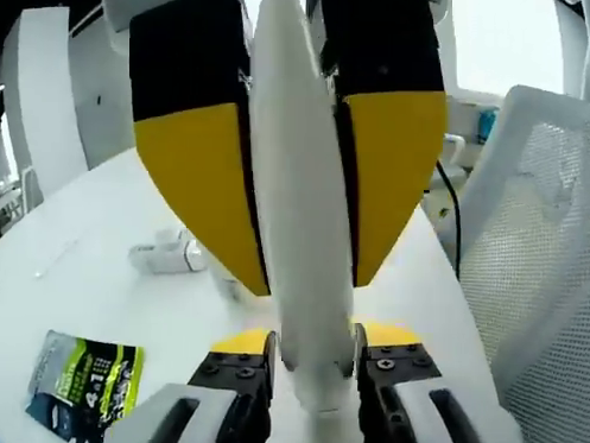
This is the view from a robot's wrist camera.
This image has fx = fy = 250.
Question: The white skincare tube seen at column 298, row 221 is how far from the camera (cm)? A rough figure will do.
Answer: 5 centimeters

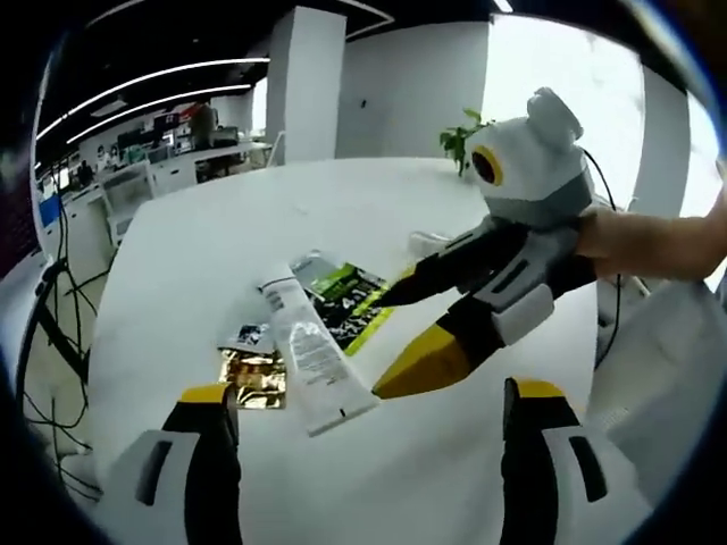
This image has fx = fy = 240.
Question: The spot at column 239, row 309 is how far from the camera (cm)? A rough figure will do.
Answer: 25 centimeters

